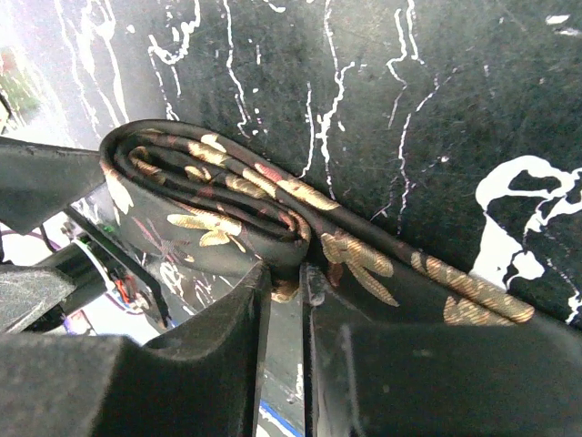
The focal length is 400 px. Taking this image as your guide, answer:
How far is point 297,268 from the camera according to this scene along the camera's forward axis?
5.61 inches

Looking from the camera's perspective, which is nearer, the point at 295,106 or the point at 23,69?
the point at 295,106

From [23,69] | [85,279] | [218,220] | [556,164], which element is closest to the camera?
[556,164]

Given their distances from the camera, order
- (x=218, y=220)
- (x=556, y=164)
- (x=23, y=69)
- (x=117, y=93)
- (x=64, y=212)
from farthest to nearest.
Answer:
(x=64, y=212), (x=23, y=69), (x=117, y=93), (x=218, y=220), (x=556, y=164)

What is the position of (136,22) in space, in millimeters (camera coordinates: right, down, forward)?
(-64, -82, 166)

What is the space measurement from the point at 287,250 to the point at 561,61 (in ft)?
0.297

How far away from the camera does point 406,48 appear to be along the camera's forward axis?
0.095 meters

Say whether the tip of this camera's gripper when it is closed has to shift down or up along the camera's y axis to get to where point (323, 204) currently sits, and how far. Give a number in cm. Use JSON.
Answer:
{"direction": "up", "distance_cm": 2.4}

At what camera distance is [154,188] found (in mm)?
147

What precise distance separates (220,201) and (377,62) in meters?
0.073

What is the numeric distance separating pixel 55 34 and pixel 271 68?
16.7 cm

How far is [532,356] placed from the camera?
0.032 metres

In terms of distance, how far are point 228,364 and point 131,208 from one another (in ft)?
0.312

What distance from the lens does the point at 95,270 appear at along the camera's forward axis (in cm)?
39.0

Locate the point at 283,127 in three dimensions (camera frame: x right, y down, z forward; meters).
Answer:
(-0.003, -0.032, 0.139)

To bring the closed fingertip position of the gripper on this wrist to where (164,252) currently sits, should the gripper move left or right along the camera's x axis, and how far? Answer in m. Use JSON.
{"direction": "left", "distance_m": 0.047}

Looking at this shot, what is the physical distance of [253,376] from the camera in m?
0.115

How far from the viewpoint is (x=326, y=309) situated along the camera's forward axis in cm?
9.5

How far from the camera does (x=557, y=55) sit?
75mm

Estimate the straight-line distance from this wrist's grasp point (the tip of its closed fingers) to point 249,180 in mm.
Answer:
36

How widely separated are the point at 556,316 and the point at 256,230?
9.3 centimetres

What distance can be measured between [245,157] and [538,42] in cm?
10.3

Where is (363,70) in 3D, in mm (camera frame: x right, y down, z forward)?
(20, -40, 106)

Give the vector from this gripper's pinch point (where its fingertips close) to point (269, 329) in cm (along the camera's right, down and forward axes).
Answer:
(-1.0, 4.7, 8.6)

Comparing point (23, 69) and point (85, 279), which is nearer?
point (23, 69)

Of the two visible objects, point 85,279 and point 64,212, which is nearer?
point 85,279

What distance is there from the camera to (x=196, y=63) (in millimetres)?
153
